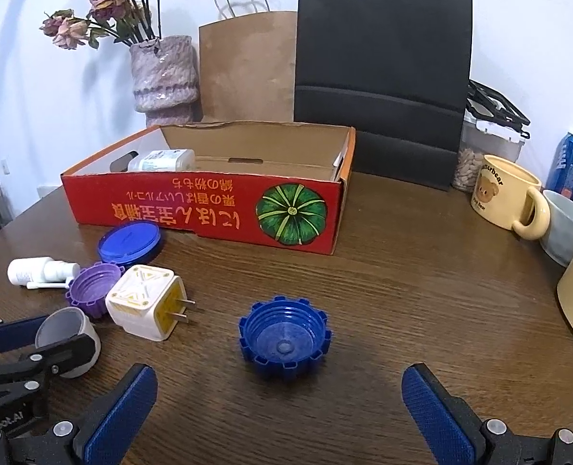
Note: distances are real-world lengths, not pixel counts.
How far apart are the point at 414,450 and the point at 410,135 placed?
0.394m

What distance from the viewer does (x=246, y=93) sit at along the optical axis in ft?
1.565

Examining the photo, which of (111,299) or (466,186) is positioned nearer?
(111,299)

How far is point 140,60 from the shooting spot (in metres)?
0.431

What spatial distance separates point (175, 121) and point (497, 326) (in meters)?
0.591

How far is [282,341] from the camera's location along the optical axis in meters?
0.172

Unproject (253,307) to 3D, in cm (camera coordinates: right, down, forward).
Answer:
(-2.1, 4.6, 17.6)

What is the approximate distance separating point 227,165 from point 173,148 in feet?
0.377

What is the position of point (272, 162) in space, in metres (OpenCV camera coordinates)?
(-0.021, -0.111, 0.456)

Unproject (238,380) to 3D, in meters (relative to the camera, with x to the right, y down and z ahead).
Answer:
(-0.028, 0.085, 0.154)

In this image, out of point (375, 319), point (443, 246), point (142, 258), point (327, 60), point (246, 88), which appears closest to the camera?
point (375, 319)

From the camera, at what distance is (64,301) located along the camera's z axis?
199 millimetres

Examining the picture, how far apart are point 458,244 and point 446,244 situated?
1.7 cm

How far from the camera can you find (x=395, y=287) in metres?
0.224

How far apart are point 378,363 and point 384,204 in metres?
0.226

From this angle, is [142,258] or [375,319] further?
[142,258]

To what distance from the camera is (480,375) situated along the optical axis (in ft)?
0.487

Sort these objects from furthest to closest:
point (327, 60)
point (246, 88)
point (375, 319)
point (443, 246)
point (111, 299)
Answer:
point (246, 88) → point (327, 60) → point (443, 246) → point (375, 319) → point (111, 299)

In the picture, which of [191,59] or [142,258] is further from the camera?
[191,59]

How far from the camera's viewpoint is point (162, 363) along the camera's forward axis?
160mm

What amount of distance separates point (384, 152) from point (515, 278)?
258 mm

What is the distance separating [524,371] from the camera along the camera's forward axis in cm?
14.5

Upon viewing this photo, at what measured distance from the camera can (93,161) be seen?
0.328 m
